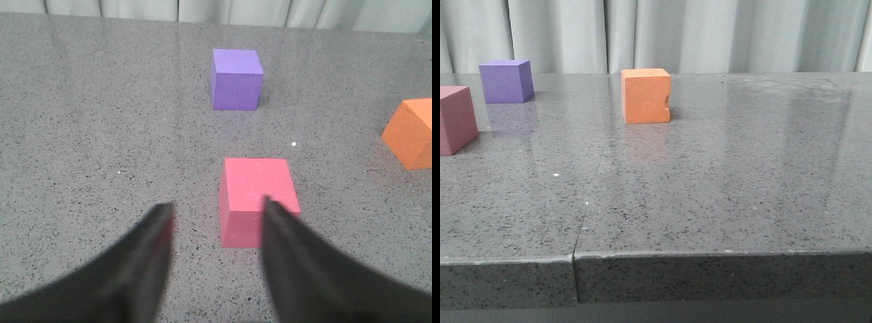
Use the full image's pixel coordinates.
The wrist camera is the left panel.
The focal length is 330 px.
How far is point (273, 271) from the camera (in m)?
0.105
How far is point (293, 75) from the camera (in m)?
0.537
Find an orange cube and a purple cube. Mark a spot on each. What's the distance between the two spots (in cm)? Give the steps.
Orange cube: pixel (413, 132), depth: about 38.6 cm
Purple cube: pixel (236, 79), depth: about 42.6 cm
Offset across the image: about 21.4 cm
Depth offset = 42.6 - 38.6 = 4.0 cm
Total distance = sqrt(offset across the image^2 + depth offset^2) = sqrt(21.4^2 + 4.0^2) = 21.8 cm
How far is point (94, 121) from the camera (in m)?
0.422
